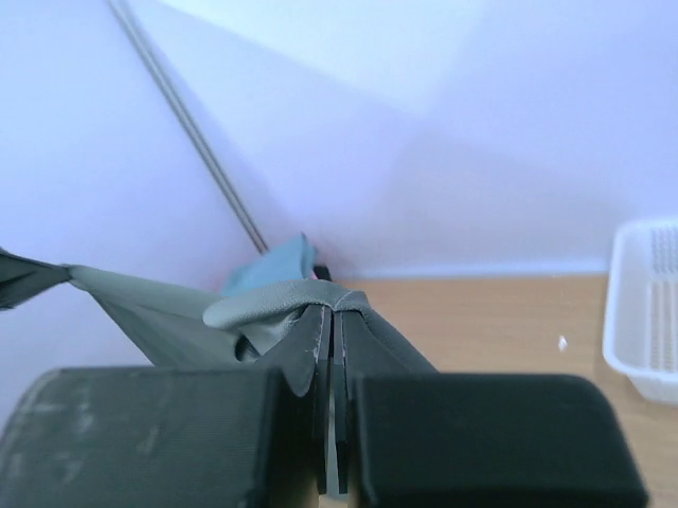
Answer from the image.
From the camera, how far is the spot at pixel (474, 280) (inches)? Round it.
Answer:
approximately 38 inches
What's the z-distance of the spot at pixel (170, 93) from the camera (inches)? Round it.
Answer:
approximately 42 inches
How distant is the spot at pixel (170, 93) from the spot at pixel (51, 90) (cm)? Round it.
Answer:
approximately 28 centimetres
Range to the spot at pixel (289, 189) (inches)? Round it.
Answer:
approximately 44 inches
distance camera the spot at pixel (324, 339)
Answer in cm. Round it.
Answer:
approximately 10 centimetres
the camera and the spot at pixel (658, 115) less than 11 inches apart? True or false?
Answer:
false
